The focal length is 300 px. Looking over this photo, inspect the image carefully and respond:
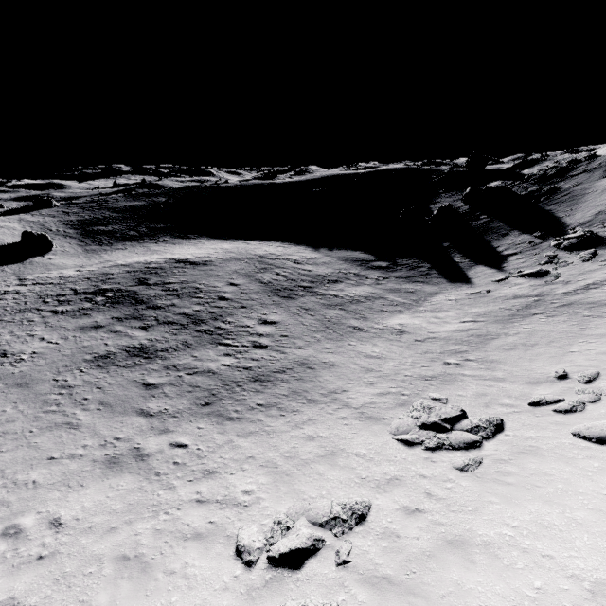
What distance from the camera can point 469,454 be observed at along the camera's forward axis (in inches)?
372

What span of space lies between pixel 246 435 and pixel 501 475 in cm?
846

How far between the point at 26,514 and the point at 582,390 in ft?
60.5

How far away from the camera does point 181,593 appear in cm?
646

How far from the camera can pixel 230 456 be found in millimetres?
10734

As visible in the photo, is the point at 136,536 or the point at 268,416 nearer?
the point at 136,536

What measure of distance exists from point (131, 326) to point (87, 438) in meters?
10.4

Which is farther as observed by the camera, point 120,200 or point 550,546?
point 120,200

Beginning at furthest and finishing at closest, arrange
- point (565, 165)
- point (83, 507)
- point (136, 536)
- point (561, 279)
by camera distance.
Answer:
point (565, 165) → point (561, 279) → point (83, 507) → point (136, 536)

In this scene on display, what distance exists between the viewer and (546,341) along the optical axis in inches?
586

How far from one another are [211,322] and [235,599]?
54.5 feet

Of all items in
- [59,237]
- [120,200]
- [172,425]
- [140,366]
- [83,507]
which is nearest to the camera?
[83,507]

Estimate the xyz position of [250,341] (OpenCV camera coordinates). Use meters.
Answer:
(-3.31, 2.42, 19.09)

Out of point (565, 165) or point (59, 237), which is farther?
point (59, 237)

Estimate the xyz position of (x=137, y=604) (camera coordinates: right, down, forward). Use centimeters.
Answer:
(-344, 628, 630)

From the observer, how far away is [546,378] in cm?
1245

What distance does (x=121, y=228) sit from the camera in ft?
163

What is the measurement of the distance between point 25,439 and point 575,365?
22.3 m

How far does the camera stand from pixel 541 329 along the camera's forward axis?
632 inches

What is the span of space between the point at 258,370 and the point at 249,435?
4.61 m

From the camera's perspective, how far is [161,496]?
30.2ft

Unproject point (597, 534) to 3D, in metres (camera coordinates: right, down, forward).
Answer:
(5.91, 4.65, 6.09)

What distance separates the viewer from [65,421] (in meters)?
12.7
